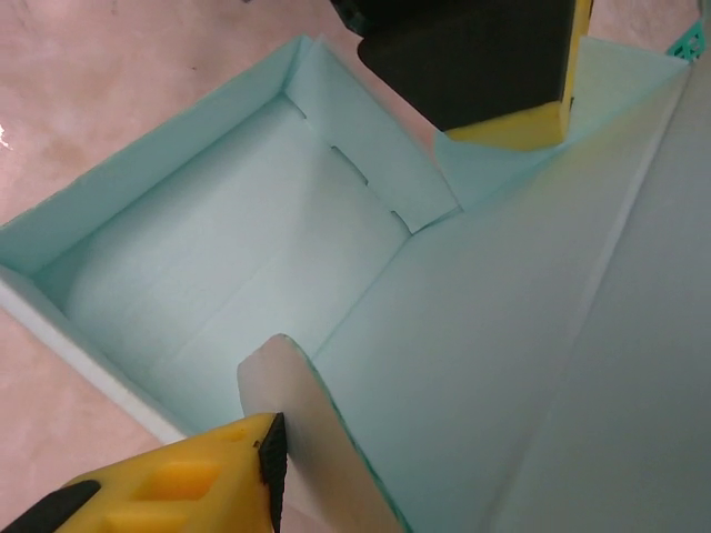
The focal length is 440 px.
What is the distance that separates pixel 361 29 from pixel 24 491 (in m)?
0.181

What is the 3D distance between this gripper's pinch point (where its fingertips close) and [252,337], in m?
0.106

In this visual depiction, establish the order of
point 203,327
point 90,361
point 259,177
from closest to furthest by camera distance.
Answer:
point 90,361
point 203,327
point 259,177

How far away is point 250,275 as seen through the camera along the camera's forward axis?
0.631 ft

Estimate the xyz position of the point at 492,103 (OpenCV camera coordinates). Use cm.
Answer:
(3.8, -4.6, 12.0)

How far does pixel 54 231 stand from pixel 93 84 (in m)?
0.068

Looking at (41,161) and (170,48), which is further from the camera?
(170,48)

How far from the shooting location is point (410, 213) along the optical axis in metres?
0.222

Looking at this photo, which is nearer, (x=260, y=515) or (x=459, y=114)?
(x=260, y=515)

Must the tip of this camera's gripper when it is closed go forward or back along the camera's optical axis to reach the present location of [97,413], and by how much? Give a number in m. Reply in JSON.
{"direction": "forward", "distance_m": 0.063}

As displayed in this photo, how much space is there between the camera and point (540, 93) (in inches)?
4.43

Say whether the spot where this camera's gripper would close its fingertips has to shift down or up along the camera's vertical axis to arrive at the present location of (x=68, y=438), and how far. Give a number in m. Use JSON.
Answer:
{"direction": "down", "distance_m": 0.023}

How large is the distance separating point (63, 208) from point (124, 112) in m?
0.055

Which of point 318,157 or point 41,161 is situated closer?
point 41,161

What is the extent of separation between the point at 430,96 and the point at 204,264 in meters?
0.115

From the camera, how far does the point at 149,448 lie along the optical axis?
161 mm

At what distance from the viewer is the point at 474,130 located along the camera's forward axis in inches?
5.16

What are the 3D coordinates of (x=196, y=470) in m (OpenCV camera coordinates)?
(-0.026, 0.032, 0.070)

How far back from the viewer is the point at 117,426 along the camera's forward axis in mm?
158

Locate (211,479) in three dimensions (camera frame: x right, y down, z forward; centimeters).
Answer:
(-2.3, 3.4, 7.0)

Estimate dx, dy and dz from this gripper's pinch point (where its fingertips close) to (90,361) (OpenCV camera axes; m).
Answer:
(-0.092, -0.004, 0.056)

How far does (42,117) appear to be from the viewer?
0.553ft

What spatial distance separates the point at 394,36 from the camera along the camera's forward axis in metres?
0.115

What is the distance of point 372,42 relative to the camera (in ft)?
0.397

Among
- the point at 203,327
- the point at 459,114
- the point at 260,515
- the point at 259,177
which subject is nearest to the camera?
the point at 260,515

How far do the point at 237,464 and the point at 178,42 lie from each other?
0.199 metres

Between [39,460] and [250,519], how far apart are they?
12.3cm
